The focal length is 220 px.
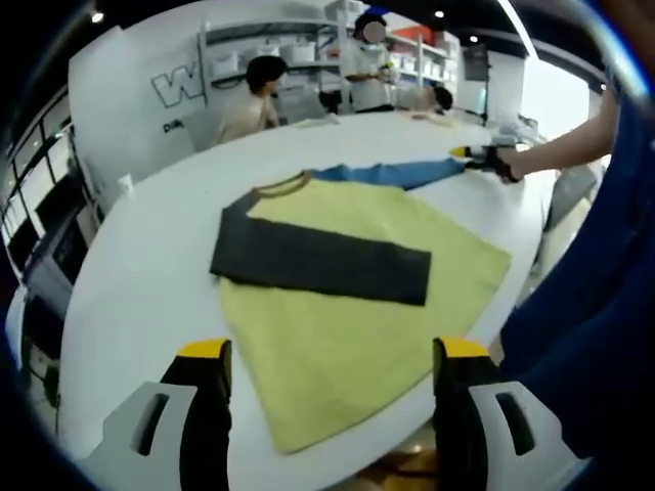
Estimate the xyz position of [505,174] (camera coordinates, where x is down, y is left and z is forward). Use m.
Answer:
(-0.176, -0.418, 0.385)

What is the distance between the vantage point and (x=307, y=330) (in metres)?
0.21

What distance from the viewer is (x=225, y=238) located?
31.9 cm

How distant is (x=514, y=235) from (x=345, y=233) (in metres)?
0.32

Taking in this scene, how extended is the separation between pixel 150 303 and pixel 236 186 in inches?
13.48

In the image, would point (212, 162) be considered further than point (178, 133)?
No

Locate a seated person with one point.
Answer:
(251, 97)

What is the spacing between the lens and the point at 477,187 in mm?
436

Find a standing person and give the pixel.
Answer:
(366, 67)

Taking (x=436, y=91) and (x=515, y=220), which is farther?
(x=436, y=91)

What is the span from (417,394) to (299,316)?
145 millimetres

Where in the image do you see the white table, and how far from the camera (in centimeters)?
[154,256], 31.3 centimeters

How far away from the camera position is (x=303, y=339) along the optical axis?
8.02 inches

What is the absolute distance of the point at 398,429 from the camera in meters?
0.13

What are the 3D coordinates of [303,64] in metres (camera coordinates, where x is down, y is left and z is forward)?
(-1.898, 0.306, 1.674)

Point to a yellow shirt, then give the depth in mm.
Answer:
(349, 307), 230 mm

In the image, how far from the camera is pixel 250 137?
929 millimetres

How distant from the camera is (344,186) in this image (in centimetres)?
43.0

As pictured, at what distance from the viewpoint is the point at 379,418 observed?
0.464 ft

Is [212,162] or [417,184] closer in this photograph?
[417,184]

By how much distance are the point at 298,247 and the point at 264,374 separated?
0.584 ft
